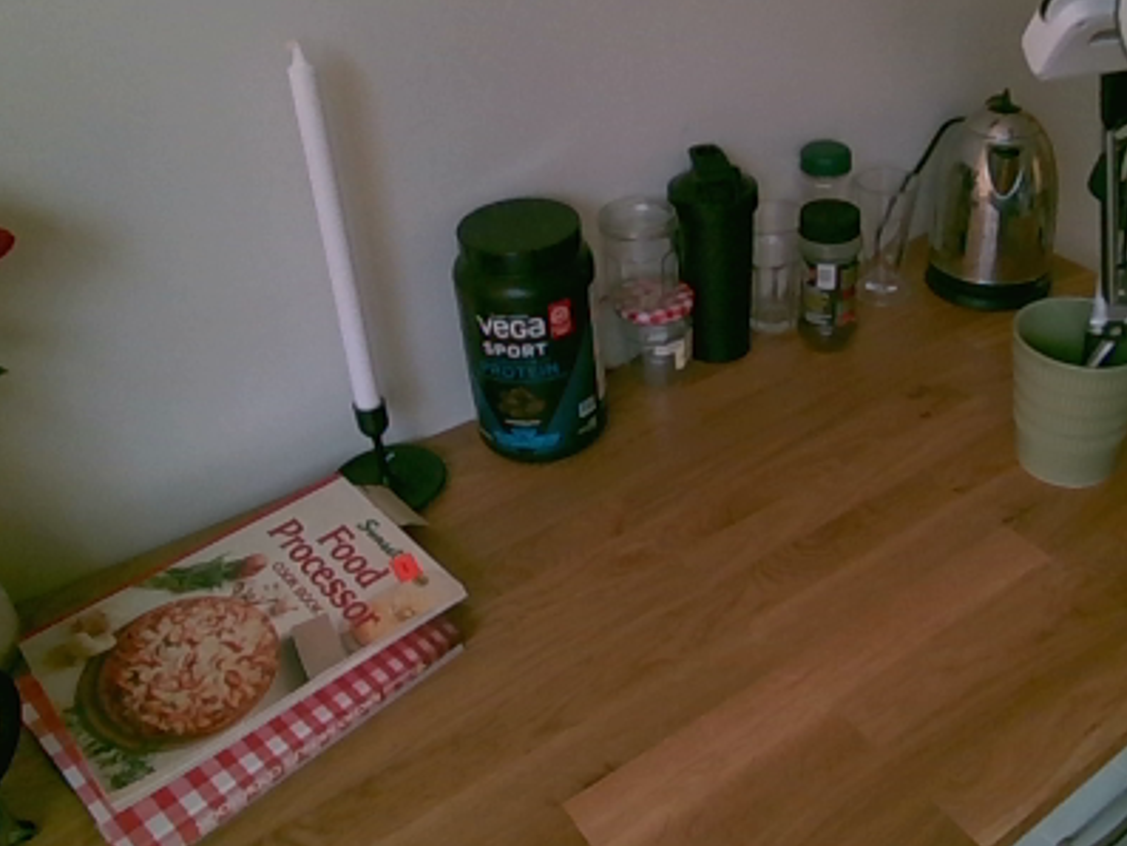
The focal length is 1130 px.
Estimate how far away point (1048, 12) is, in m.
0.758
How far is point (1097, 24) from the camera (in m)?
0.753
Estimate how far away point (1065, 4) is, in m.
0.751
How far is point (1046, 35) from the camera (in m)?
0.774
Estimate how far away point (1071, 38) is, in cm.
76.3
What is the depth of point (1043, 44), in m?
0.779
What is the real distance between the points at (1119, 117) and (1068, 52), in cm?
13.4
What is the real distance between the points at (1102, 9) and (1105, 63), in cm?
6.5
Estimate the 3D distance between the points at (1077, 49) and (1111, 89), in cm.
10.7
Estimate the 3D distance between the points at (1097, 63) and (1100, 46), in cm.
2.1
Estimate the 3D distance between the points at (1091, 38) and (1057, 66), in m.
0.031
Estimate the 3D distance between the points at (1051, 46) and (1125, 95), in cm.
11.9
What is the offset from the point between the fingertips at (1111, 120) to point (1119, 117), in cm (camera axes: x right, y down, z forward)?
-0.2, 0.2, -2.4
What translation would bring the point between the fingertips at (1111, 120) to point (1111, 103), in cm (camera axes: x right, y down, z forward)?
-1.2, -0.8, -3.5
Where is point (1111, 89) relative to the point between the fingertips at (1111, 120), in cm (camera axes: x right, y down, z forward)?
-1.4, -1.7, -4.2
